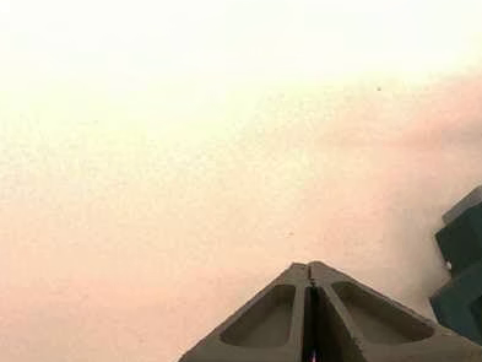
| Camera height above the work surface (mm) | 397 |
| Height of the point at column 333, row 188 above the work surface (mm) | 0 |
